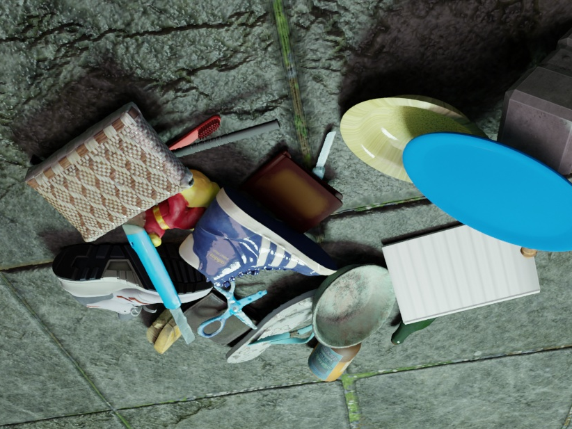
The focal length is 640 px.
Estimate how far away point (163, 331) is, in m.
1.028
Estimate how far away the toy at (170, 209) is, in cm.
86.8
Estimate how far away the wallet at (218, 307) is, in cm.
109.5
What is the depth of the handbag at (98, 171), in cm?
78.6
